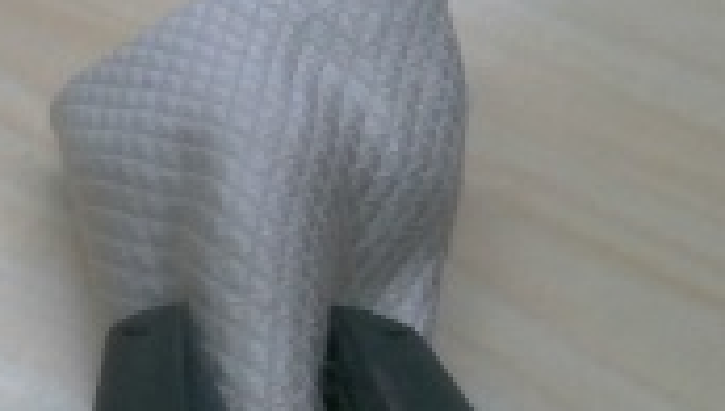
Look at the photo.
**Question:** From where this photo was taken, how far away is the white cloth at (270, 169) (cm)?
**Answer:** 9.4

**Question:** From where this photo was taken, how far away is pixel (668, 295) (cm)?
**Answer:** 15.4

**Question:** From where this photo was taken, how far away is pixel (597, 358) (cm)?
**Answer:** 14.5

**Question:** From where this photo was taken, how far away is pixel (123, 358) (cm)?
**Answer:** 8.1

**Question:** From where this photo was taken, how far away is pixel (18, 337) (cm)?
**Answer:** 12.0

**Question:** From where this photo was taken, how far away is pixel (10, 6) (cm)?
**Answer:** 15.0

